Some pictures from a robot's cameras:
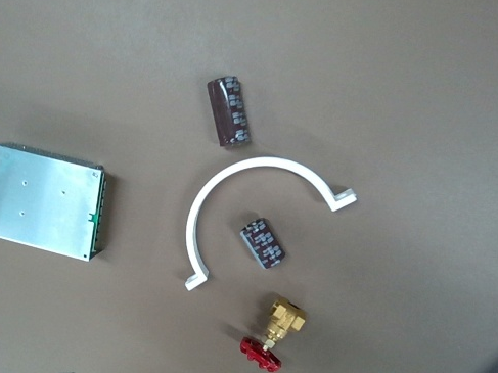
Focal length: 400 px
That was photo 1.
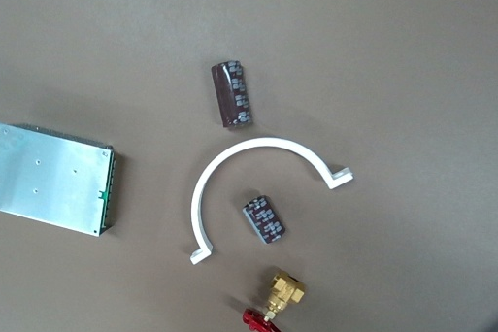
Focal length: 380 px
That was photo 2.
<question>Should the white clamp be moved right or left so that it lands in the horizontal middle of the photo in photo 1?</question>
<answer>left</answer>
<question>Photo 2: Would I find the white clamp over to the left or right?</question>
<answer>right</answer>
